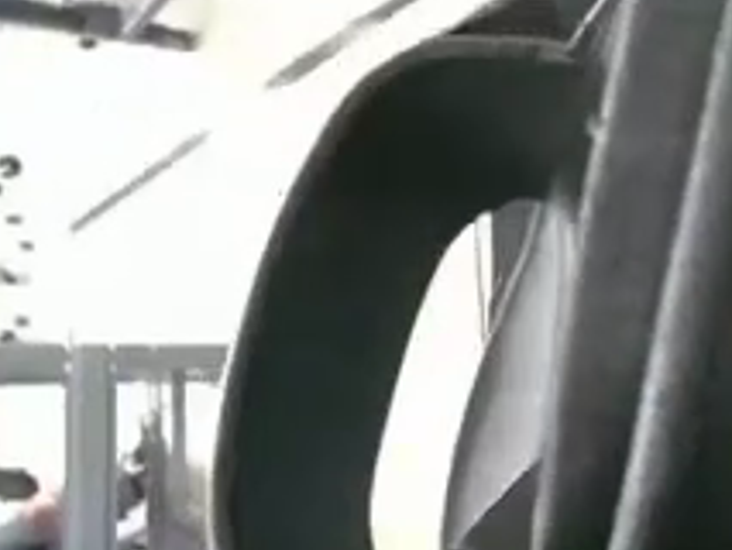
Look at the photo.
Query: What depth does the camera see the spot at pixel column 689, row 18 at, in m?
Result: 0.069 metres
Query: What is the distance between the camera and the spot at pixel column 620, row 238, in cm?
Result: 7.2 centimetres
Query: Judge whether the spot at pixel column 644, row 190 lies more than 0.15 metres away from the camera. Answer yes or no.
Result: no
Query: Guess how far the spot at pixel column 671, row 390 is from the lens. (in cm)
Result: 6.8 centimetres
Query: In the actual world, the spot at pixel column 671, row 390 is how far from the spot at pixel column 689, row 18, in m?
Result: 0.024 metres
